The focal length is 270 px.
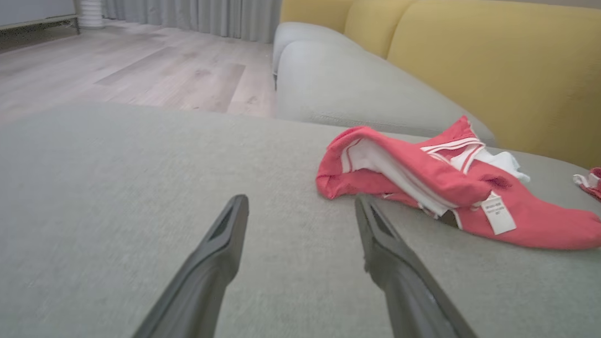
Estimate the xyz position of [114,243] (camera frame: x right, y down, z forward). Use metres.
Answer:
(-0.138, 0.055, 0.195)

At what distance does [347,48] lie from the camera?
1.393m

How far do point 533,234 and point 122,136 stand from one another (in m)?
0.460

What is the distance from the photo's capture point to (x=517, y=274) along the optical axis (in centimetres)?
22.9

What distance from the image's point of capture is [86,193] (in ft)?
0.762

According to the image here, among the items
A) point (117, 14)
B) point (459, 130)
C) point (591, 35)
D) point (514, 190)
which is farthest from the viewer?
point (117, 14)

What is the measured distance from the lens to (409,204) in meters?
0.276

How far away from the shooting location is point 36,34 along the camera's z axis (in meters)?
2.165

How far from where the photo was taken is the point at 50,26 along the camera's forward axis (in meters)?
2.429

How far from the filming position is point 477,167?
0.318m

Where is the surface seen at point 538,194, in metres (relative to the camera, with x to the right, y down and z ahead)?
(0.322, 0.034, 0.354)

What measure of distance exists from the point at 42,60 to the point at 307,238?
89.70 inches

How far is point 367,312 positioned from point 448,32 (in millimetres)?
1237

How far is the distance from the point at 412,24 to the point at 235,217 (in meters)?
1.604

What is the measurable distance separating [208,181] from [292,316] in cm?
15.4

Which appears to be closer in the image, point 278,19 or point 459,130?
point 459,130

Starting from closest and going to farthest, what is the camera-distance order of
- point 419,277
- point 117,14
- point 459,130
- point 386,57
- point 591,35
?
point 419,277
point 459,130
point 591,35
point 386,57
point 117,14

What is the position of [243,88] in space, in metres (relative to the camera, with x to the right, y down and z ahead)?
(-0.370, -0.525, 1.779)

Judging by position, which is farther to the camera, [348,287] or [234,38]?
[234,38]

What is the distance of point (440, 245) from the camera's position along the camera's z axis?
24.1cm

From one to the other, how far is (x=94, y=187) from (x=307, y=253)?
7.89 inches

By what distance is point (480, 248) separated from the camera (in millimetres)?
247

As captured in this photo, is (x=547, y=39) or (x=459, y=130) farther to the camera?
(x=547, y=39)
